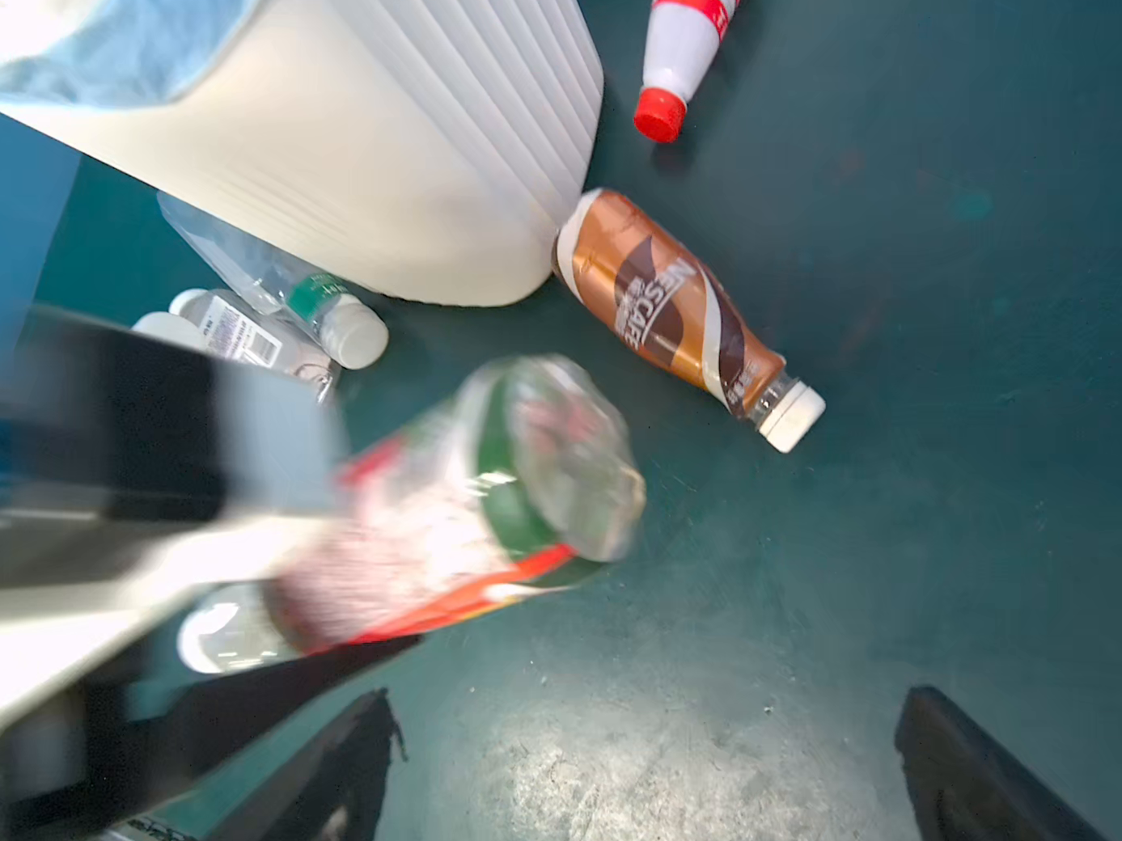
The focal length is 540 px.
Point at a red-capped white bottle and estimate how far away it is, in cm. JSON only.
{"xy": [689, 20], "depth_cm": 32.4}
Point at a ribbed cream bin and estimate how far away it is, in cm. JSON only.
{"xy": [387, 128], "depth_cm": 22.0}
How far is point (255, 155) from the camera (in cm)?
21.0
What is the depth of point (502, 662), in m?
0.316
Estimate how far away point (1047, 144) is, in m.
0.279
